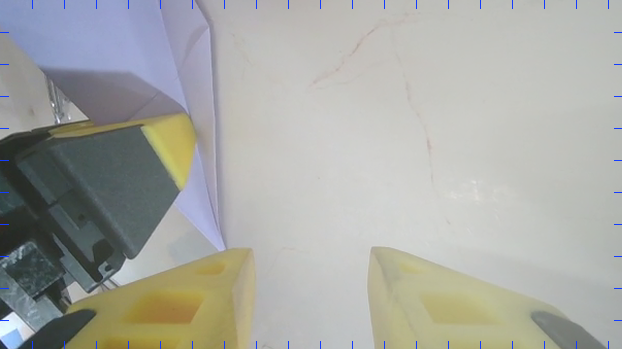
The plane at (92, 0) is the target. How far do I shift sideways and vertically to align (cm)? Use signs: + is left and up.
10.5, 3.9

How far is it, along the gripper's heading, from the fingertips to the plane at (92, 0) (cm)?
12.8

